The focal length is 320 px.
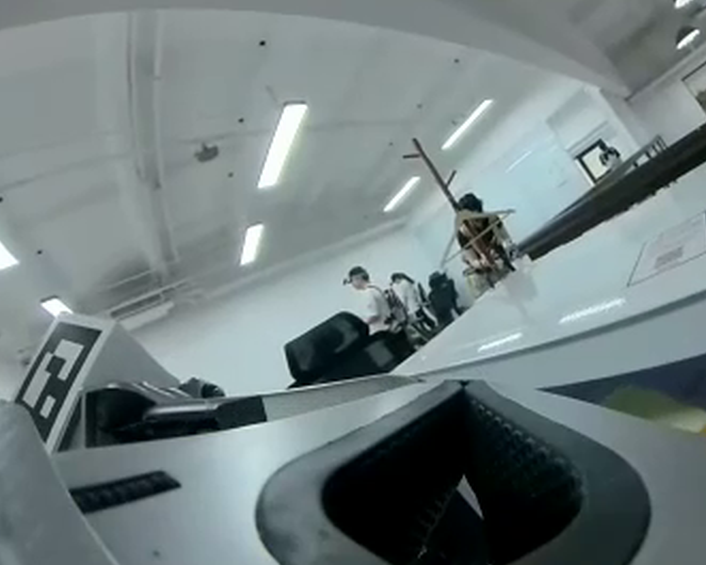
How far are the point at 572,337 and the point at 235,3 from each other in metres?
1.368

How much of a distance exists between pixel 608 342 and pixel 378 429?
126mm

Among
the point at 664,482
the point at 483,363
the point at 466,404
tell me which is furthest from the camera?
the point at 483,363

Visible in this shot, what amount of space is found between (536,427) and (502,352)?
0.135 metres

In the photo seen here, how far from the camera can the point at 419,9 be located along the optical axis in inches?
47.89

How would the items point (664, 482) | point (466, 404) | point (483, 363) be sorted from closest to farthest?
1. point (664, 482)
2. point (466, 404)
3. point (483, 363)

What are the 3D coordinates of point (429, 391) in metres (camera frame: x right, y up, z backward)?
(0.023, -0.035, -0.102)

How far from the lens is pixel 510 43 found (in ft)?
5.377

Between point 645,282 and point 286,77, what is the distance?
3697 mm

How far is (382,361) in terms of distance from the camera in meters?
1.331

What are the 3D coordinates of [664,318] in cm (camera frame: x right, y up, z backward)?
(13.2, -2.3, -9.9)

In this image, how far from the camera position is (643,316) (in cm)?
10.8

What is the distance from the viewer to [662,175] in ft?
1.665

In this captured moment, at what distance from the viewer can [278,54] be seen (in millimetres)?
2759

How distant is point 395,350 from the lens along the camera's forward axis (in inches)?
52.63

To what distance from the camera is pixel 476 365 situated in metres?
0.222

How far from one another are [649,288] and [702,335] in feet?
0.127

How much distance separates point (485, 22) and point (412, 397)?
2.127 meters

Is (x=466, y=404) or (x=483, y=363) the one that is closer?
(x=466, y=404)

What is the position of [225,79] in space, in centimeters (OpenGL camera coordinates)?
(-134.7, 183.1, -282.7)

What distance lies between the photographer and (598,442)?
58mm

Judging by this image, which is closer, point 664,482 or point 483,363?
point 664,482
